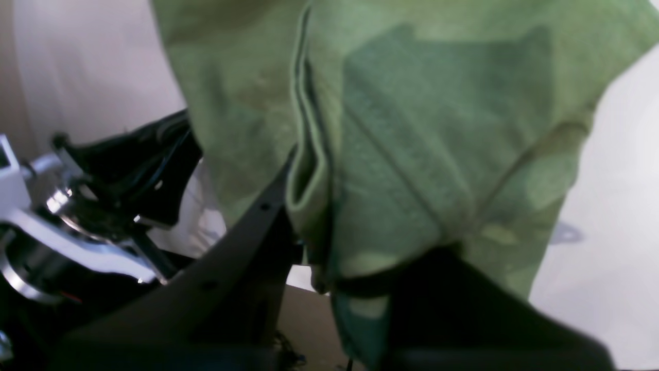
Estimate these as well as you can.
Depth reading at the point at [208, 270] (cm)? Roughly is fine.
6 centimeters
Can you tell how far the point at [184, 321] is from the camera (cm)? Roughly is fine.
5 centimeters
